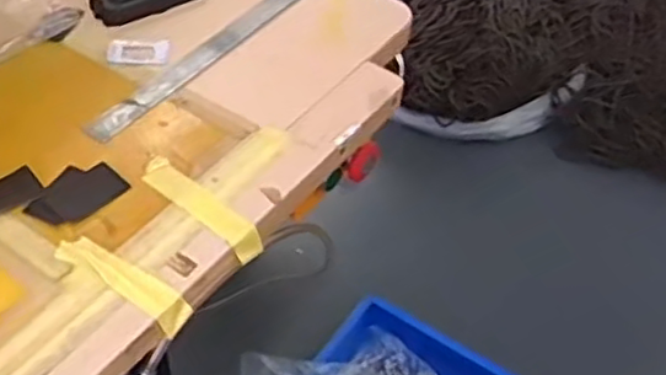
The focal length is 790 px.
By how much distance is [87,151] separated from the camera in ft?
2.019

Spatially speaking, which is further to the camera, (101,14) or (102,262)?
(101,14)

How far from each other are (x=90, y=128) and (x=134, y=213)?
0.104 meters

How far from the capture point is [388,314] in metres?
1.304

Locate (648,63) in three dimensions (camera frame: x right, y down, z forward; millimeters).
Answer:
(746, -295, 1889)

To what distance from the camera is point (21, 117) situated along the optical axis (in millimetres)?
642

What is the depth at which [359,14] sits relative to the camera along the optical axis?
78.9 cm

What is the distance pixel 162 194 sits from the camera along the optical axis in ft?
1.944

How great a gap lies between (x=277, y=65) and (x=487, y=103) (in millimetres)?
1061

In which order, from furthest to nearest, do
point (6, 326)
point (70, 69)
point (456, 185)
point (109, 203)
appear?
point (456, 185) → point (70, 69) → point (109, 203) → point (6, 326)

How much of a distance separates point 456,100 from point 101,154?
123.0cm

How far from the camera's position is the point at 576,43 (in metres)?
1.911

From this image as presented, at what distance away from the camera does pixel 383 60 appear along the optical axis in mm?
778

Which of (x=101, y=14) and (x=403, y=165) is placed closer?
(x=101, y=14)

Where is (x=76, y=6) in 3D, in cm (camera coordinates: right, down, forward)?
(-24.7, -17.4, 74.7)

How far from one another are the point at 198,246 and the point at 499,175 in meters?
1.450

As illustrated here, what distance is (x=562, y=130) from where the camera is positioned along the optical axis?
1.786m

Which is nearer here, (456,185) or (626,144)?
(626,144)

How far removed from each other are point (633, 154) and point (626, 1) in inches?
16.52

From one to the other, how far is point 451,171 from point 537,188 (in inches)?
8.65

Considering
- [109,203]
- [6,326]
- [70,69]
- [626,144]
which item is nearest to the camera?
[6,326]

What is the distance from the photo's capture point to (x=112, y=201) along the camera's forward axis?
585mm

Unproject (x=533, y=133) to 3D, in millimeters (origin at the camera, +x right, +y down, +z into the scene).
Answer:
(450, -122, 1783)
